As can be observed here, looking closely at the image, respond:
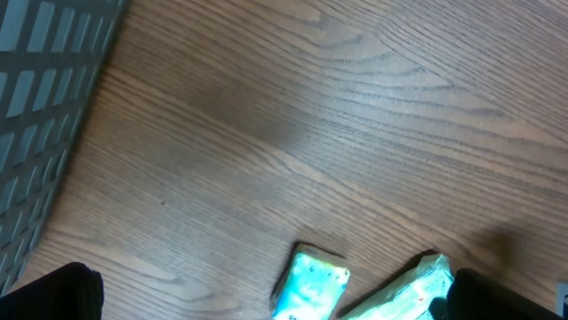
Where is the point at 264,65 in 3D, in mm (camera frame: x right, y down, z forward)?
(-17, -82, 322)

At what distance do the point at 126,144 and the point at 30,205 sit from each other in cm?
9.4

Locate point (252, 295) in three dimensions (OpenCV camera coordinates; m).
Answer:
(-0.033, 0.137, 0.374)

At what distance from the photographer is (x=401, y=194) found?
0.35m

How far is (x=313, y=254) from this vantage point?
13.70 inches

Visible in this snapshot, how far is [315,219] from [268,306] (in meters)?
0.11

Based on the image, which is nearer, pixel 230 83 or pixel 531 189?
pixel 230 83

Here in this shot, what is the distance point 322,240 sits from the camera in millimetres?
362

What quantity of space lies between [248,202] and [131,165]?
114 millimetres

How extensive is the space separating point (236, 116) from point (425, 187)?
188mm

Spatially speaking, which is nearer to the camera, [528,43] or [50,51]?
[50,51]

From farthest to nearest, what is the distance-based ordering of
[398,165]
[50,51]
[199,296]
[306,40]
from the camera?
[199,296] → [398,165] → [306,40] → [50,51]

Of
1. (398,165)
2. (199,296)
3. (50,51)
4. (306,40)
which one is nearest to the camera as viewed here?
(50,51)

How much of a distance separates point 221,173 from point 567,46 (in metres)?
0.33

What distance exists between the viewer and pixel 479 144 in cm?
34.3

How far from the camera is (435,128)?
33.8 cm

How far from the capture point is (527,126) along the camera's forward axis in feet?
1.11

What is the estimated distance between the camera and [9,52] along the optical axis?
0.16m

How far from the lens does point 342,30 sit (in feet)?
1.04

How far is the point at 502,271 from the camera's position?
373mm

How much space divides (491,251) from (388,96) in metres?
0.19

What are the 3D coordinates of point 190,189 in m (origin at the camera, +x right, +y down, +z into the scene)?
(-0.088, 0.028, 0.346)
